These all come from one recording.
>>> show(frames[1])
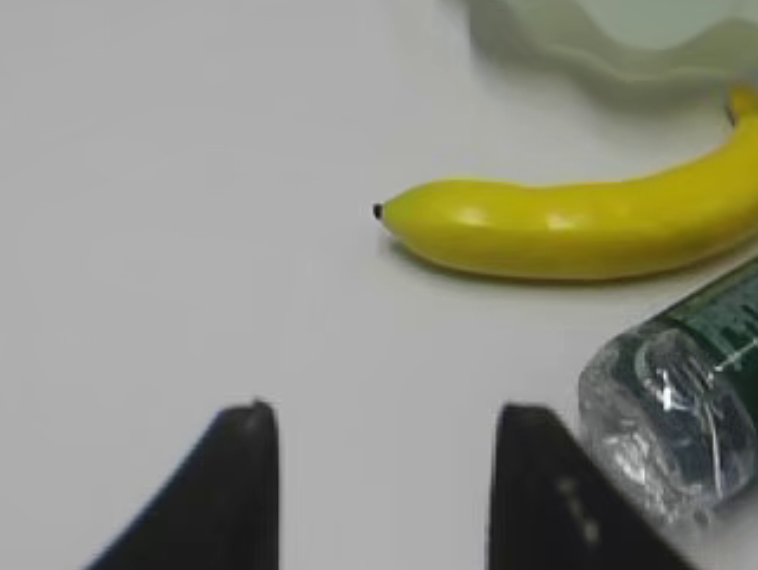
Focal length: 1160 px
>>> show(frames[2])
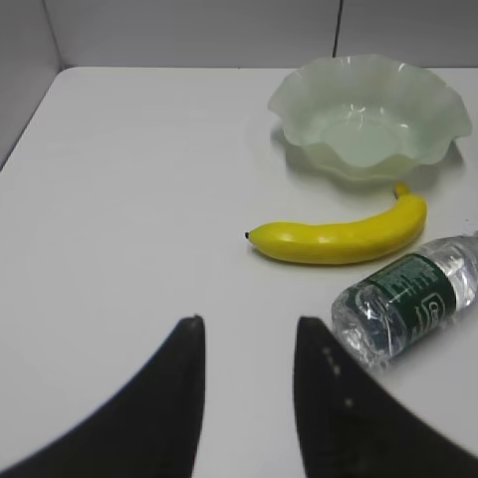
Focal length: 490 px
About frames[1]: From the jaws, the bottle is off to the right as seen in the photo.
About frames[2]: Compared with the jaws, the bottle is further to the right in the image.
